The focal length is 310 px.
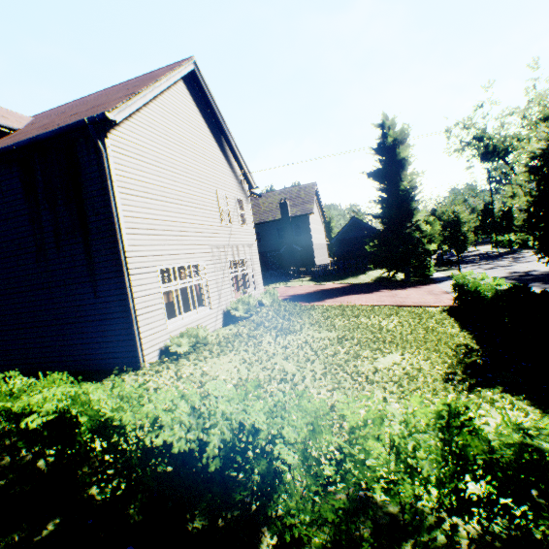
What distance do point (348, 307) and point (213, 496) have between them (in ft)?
44.7

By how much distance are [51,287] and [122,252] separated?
299cm

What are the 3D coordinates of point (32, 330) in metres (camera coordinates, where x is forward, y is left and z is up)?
(10.25, 7.73, -1.78)

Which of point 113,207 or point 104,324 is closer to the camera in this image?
point 113,207

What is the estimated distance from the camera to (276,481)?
14.0 ft

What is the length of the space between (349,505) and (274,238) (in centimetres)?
3399

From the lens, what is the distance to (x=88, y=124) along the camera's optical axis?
328 inches

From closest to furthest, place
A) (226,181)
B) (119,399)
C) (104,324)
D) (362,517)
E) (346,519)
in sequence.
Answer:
1. (346,519)
2. (362,517)
3. (119,399)
4. (104,324)
5. (226,181)

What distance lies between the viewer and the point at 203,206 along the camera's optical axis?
13163 mm

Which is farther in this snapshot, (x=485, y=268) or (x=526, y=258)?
(x=526, y=258)

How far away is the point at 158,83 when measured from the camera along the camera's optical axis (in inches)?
412

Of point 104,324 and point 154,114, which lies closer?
point 104,324

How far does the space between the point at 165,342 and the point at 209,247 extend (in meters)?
4.85

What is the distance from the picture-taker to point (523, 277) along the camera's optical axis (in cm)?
2130

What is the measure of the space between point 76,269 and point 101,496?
676 centimetres

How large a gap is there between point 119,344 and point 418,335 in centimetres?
1001

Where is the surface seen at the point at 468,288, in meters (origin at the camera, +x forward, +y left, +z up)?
(13.15, -8.45, -0.61)

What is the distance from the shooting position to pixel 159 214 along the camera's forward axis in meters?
10.4

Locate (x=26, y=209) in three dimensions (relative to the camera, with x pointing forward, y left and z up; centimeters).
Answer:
(981, 758, 198)

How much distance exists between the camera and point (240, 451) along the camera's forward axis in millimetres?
3872

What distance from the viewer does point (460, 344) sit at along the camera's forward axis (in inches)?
397

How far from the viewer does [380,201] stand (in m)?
26.2

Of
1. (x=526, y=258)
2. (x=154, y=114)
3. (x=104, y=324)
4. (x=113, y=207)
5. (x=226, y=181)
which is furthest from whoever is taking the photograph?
(x=526, y=258)
